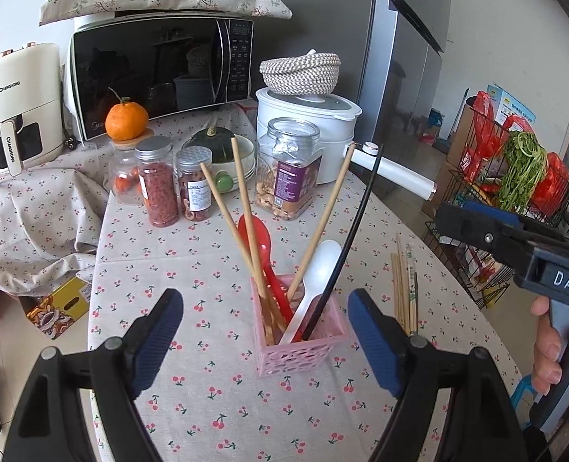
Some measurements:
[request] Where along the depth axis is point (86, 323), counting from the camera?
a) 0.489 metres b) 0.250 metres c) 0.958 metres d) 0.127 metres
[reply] a) 0.489 metres
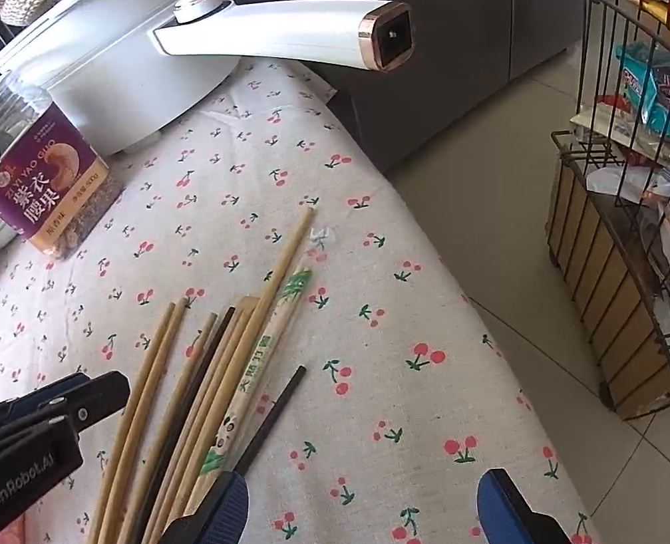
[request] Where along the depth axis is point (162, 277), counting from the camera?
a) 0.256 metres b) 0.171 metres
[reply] a) 0.256 metres
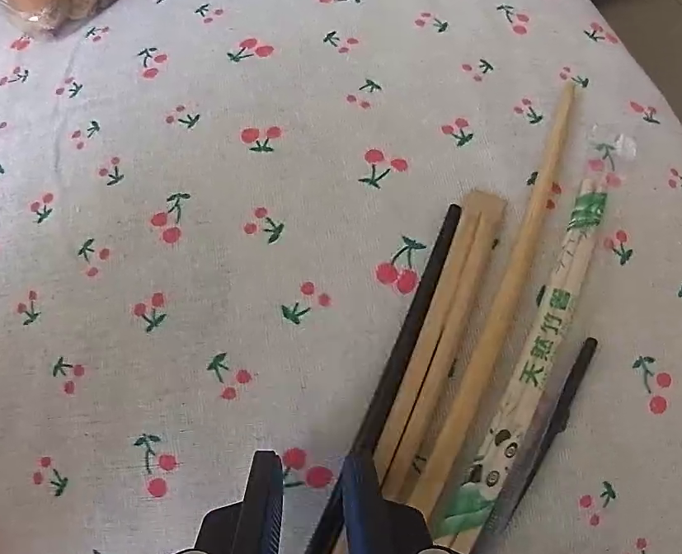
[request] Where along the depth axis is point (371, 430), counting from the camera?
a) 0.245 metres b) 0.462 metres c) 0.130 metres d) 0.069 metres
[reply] c) 0.130 metres
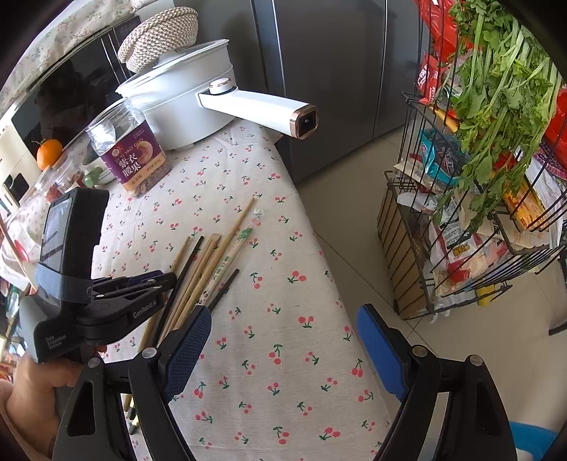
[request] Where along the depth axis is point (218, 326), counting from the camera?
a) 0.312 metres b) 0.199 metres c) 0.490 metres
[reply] b) 0.199 metres
